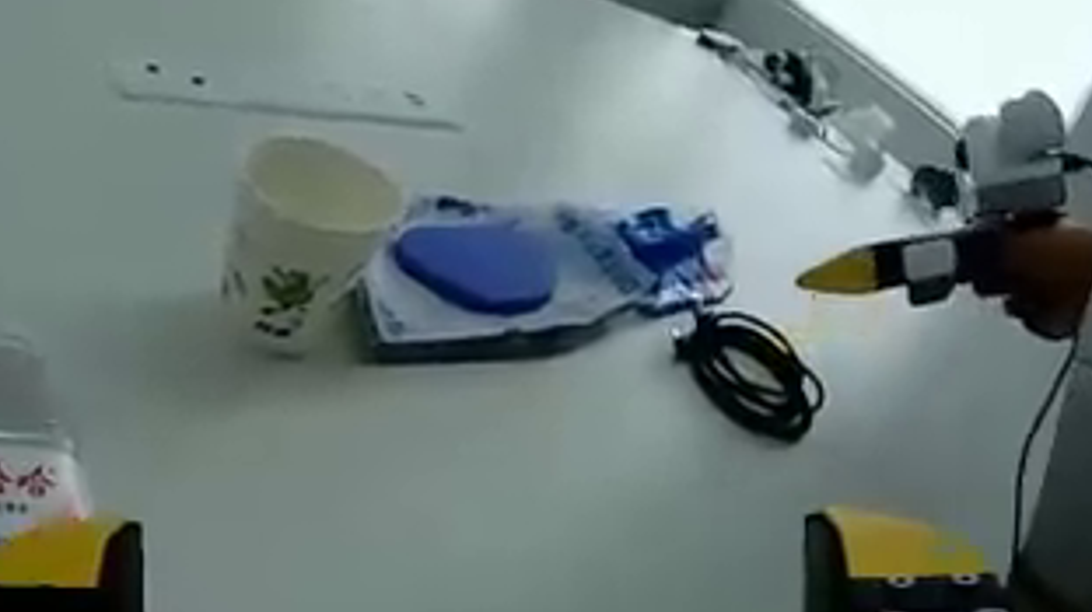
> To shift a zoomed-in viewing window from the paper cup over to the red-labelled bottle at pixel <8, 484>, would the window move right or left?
Left.
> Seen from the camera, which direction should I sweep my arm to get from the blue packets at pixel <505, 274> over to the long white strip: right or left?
Left.
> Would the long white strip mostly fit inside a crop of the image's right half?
No.
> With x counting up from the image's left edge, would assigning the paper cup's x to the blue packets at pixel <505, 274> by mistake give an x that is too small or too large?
Too small.
